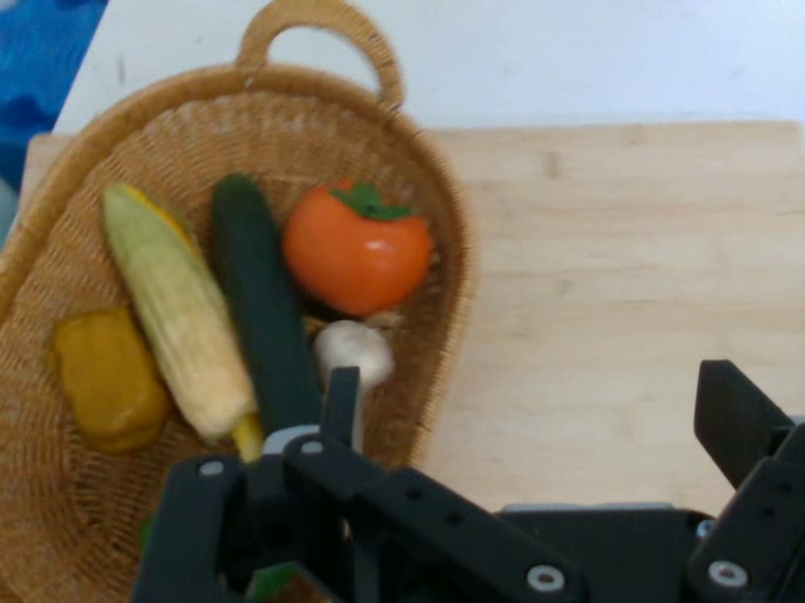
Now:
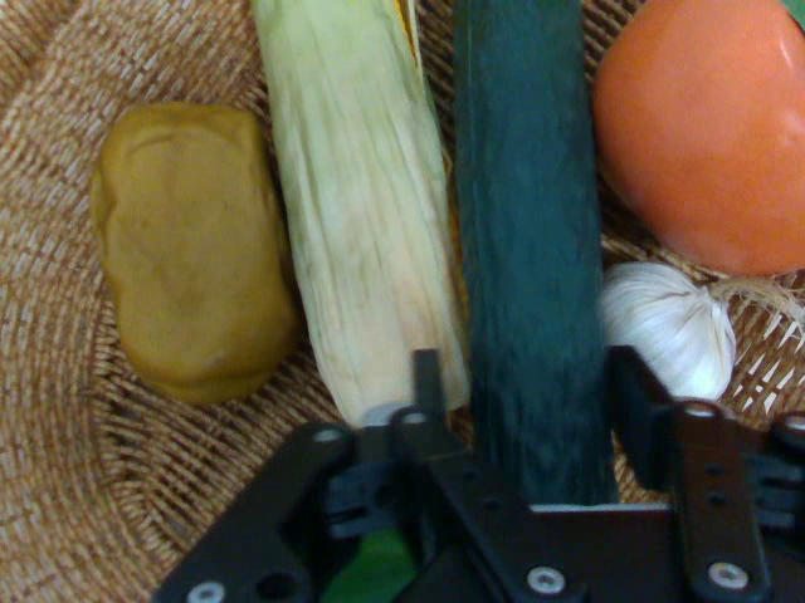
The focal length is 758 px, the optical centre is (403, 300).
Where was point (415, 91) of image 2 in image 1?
[201, 272]
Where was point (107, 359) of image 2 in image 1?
[71, 460]
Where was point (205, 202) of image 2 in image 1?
[108, 348]
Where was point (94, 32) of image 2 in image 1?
[37, 287]
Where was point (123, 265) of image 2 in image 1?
[72, 387]
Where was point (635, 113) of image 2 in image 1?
[296, 254]
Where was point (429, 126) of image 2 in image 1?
[213, 287]
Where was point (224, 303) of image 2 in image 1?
[127, 391]
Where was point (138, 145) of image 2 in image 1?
[69, 331]
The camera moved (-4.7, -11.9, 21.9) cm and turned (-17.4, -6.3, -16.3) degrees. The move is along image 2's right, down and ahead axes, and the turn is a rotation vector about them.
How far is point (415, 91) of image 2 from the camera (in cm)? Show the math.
Match in image 1: (201, 272)
Lens distortion: small
Without the rotation = (201, 272) rotated by (17.4, 6.3, 16.3) degrees = (327, -10)
Shift in y = -10 - 91 = -101 px
Pixels from centre = -10 - 300 = -310 px
Depth = (focal length · move down - pixels from centre · move ahead) / shift = (758 · (-11.9) - (-310) · 21.9) / (-101) = (-9020.2 - (-6789)) / (-101) = -2231.2 / (-101) = 22.1 cm
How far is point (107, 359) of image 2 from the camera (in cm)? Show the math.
Match in image 1: (71, 460)
Lens distortion: small
Without the rotation = (71, 460) rotated by (17.4, 6.3, 16.3) degrees = (168, 144)
Shift in y = 144 - 359 = -215 px
Pixels from centre = 144 - 300 = -156 px
Depth = (focal length · move down - pixels from centre · move ahead) / shift = (758 · (-11.9) - (-156) · 21.9) / (-215) = (-9020.2 - (-3416.4)) / (-215) = -5603.8 / (-215) = 26.1 cm
